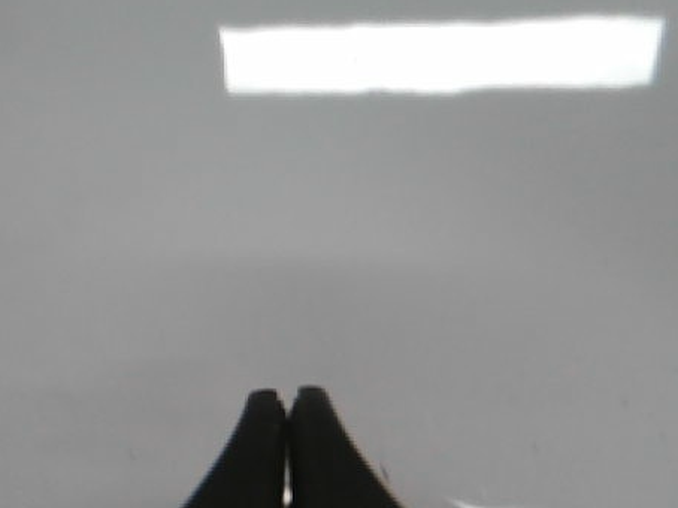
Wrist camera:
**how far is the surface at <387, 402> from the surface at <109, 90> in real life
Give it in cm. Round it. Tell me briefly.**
approx 12 cm

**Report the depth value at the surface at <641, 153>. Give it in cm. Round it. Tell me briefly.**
Approximately 20 cm.

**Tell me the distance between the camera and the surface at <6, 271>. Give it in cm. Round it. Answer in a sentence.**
The surface at <6, 271> sits about 20 cm away.

